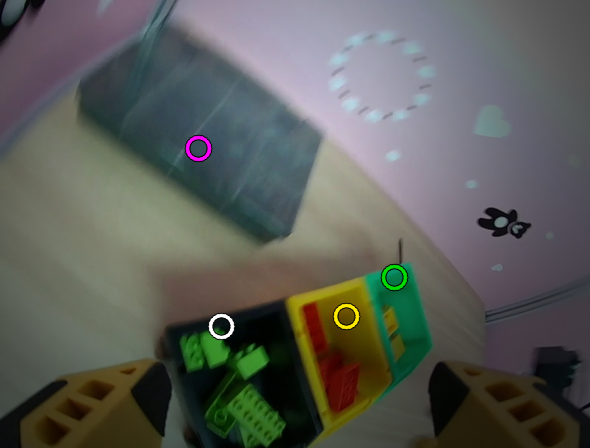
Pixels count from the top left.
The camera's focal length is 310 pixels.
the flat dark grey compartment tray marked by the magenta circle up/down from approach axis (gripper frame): 18 millimetres up.
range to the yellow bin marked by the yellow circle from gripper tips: 307 millimetres.
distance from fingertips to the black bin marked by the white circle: 167 millimetres.
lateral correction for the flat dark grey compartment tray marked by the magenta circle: 105 millimetres to the left.
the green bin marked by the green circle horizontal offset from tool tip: 138 millimetres to the right.
